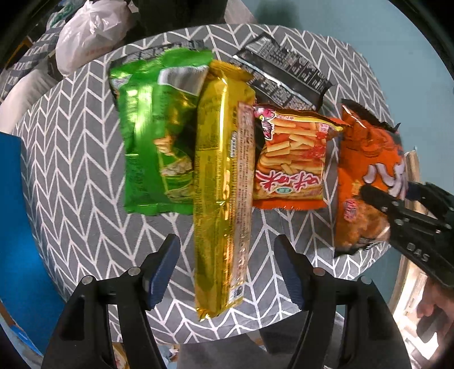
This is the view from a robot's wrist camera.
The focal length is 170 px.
**Question:** Which is the far one, the black packet at (287, 81) or the green snack bag at (159, 90)?
(A) the green snack bag
(B) the black packet
**Answer:** (B)

**Question:** Set the gripper width for the gold packet at (226, 145): how wide is it?
(A) 4.0cm
(B) 2.1cm
**Answer:** (A)

**Question:** The gold packet at (226, 145) — depth?
(A) 18.2cm
(B) 5.9cm
(C) 3.3cm
(D) 10.3cm
**Answer:** (D)

